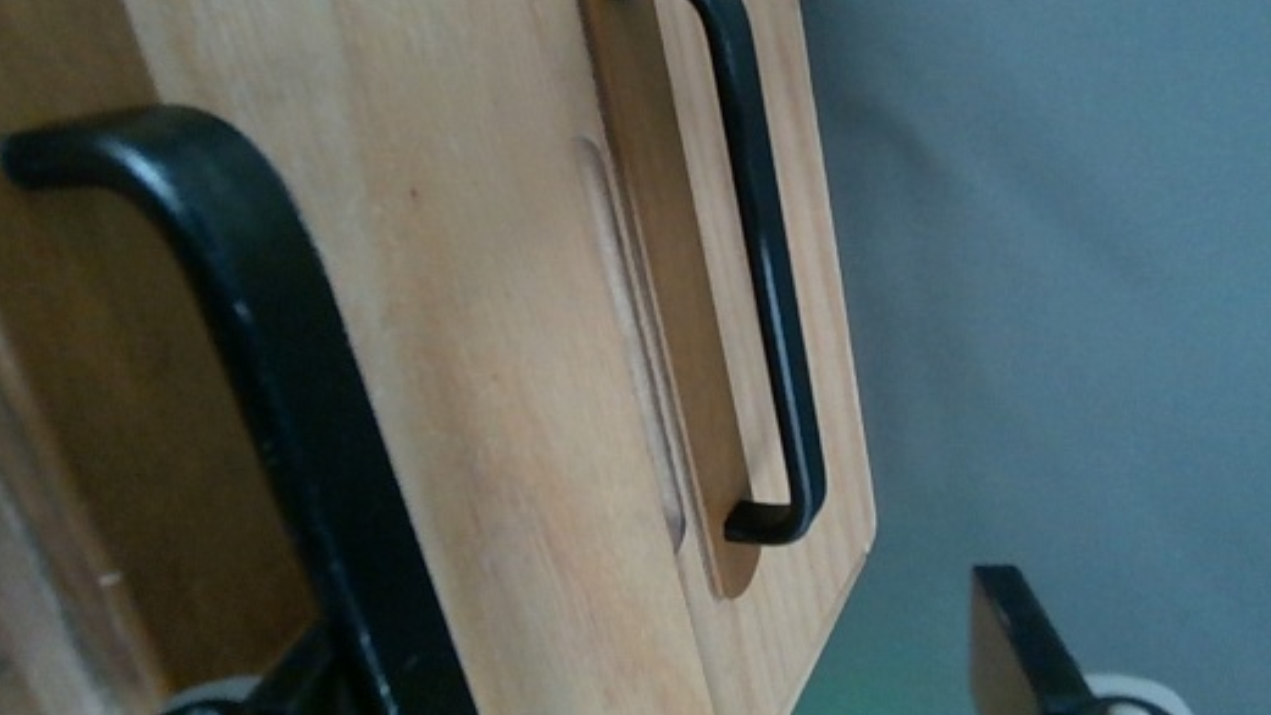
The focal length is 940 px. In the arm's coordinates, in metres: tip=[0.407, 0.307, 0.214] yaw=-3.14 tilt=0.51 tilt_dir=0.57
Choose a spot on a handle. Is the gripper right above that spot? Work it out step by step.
Handle: at (767, 525)
Where the gripper would land: (984, 179)
Error right in the image ≈ -0.030 m
Error up in the image ≈ -0.071 m
Image right, in the arm's axes = (cos(yaw), sin(yaw)) = (cos(-3.14), sin(-3.14)) = (-1.000, -0.002)
Image up, in the arm's axes = (-sin(yaw), cos(yaw)) = (0.002, -1.000)
Move = error right × image right + error up × image up = -0.030 × (-1.000, -0.002) + (-0.071) × (0.002, -1.000) = (0.030, 0.071) m
Target = tip + move = (0.407, 0.307) + (0.030, 0.071) = (0.437, 0.378) m
Length of the move = √(0.030² + 0.071²) = 0.077 m
Lined up (within 0.02 m)? 0.077 ≥ 0.02, so no
